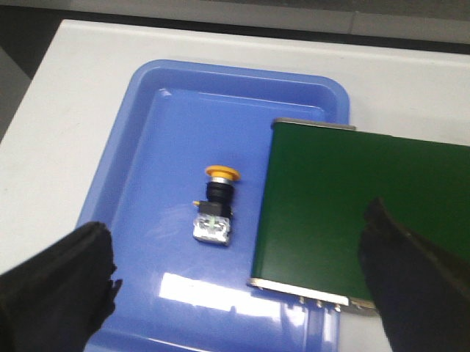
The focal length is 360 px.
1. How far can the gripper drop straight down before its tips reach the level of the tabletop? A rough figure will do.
about 24 cm
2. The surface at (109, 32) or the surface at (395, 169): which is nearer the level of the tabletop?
the surface at (109, 32)
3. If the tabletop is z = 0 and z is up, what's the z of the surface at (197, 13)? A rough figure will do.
about 2 cm
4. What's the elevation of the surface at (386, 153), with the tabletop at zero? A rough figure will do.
about 7 cm
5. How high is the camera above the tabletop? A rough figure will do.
about 36 cm
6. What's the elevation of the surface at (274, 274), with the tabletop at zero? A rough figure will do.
about 7 cm
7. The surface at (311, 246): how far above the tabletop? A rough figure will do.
about 7 cm
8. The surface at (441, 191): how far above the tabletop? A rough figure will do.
about 7 cm
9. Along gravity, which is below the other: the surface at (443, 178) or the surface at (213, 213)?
the surface at (213, 213)
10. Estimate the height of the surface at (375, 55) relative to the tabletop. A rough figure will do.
about 0 cm
